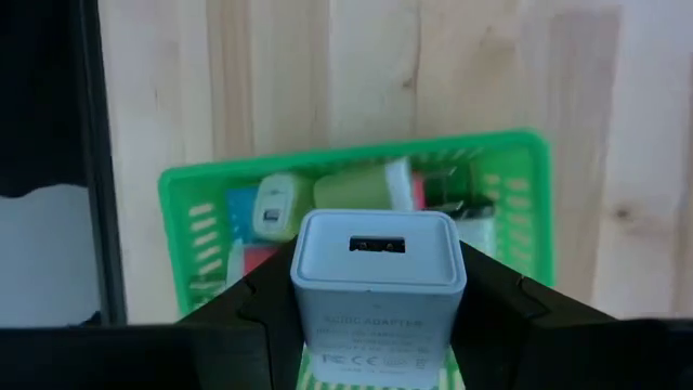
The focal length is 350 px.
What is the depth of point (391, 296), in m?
0.072
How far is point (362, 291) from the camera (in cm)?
7.2
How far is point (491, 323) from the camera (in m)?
0.070
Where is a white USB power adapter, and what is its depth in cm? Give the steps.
Pixel: (379, 275)
Edge pixels: (296, 297), (459, 300)
Apparent size = √((459 - 296)² + (300 - 297)²) = 163 px
Physical size ≈ 3.4 cm
Depth = focal length · physical size / apparent size = 350 · 3.4 / 163 = 7.3 cm
